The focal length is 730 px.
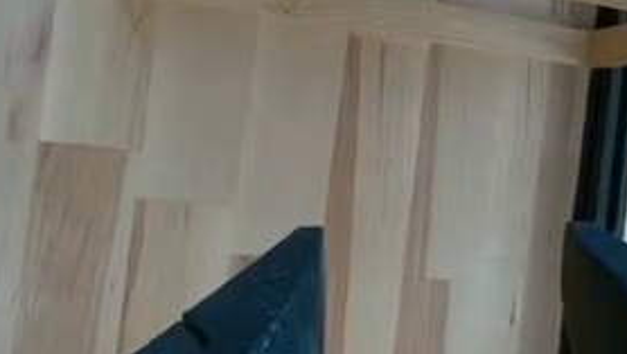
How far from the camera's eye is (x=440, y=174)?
1.244ft

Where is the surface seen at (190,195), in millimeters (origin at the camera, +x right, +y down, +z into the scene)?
(-57, 8, 352)

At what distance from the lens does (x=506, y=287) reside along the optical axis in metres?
0.39

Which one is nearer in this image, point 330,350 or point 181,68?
point 181,68

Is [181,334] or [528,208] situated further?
[528,208]

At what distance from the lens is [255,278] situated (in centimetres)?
8.6

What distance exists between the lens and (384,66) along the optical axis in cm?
36.8

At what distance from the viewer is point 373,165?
1.215ft

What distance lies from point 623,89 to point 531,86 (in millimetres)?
51

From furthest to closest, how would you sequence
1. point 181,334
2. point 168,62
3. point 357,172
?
point 357,172, point 168,62, point 181,334

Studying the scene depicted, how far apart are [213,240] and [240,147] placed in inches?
1.80

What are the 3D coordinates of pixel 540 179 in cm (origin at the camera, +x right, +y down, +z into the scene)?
(12.5, 0.1, 39.3)

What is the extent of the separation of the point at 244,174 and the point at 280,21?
3.00 inches

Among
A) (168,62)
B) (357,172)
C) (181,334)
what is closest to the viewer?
(181,334)

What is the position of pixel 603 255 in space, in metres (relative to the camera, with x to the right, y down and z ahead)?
(0.037, 0.010, 0.090)

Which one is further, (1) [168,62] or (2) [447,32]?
(2) [447,32]

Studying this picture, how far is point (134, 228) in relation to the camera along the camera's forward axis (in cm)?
34.7

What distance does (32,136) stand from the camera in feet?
1.10

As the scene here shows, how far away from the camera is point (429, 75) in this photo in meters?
0.37

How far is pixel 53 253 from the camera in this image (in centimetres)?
34.1

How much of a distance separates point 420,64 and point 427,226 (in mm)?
84

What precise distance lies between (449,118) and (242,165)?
4.35 inches

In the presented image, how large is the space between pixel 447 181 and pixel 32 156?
0.657ft
